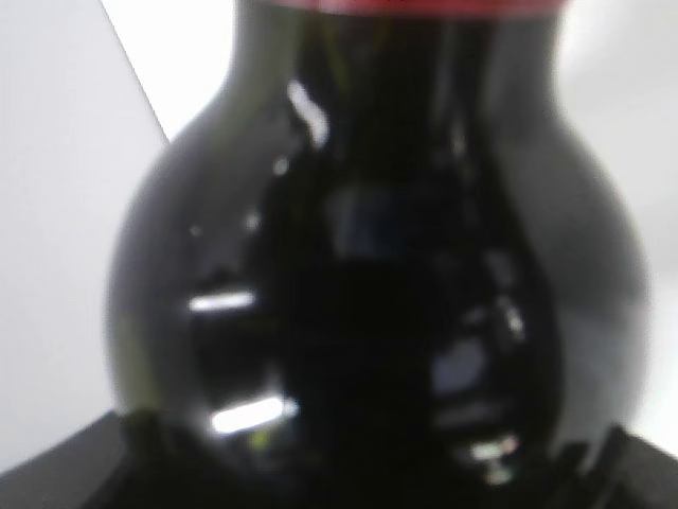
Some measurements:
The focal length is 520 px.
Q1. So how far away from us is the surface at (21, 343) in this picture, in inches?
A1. Close to 11.6 in.

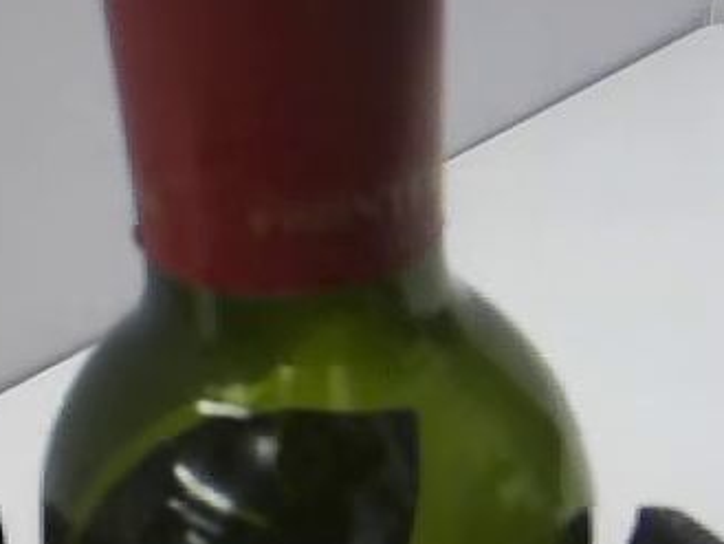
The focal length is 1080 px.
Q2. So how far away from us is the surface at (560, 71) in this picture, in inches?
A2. Close to 24.0 in.

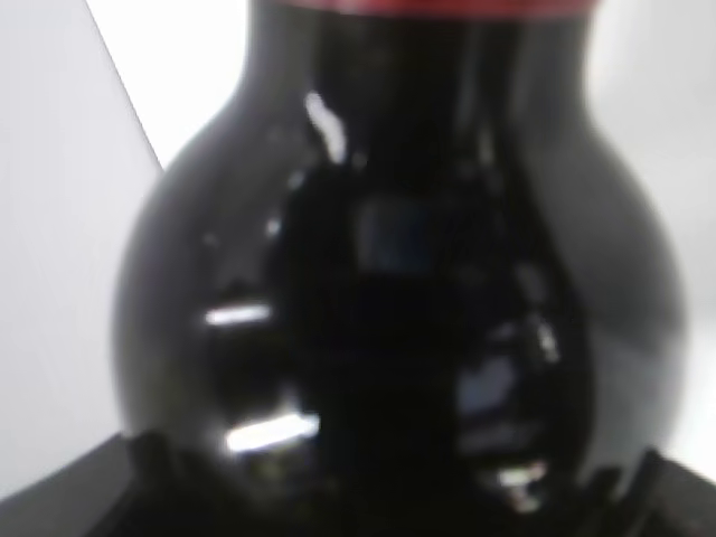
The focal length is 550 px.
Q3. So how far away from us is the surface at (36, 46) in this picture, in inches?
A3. Close to 13.7 in.

